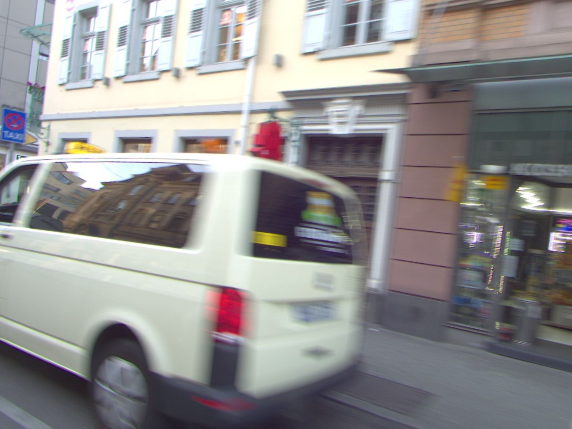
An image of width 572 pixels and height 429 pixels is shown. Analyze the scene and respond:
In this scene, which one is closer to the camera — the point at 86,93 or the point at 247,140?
the point at 247,140

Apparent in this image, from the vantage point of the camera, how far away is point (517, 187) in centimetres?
572

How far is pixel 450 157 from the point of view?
625 cm

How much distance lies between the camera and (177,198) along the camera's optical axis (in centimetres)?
522

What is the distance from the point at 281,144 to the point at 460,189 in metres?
3.23

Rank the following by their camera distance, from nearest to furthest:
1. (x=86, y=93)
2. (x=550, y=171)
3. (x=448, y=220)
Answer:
(x=550, y=171), (x=448, y=220), (x=86, y=93)

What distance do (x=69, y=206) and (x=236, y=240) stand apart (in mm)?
1732

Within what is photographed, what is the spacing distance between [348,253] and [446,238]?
3261mm

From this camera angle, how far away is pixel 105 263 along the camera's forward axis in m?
3.07

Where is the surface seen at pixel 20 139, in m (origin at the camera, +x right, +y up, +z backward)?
(-5.44, 1.47, -9.58)

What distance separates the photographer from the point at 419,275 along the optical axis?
20.9 ft

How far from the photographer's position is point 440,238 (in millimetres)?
6210

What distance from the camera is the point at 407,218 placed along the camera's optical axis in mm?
6583

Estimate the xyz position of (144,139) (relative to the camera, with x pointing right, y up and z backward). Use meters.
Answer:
(-3.54, 1.82, -11.41)

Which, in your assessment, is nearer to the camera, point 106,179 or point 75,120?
point 106,179

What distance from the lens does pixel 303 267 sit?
2879 mm

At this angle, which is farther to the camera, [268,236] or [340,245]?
[340,245]

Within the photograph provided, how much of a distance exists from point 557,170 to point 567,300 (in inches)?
130

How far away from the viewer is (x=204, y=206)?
2.68m

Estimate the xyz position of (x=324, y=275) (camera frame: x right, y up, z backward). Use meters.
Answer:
(0.29, -0.43, -3.07)

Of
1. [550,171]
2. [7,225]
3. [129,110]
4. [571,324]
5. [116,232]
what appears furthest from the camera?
[129,110]

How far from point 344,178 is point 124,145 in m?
6.84

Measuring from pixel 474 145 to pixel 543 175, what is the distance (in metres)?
1.09
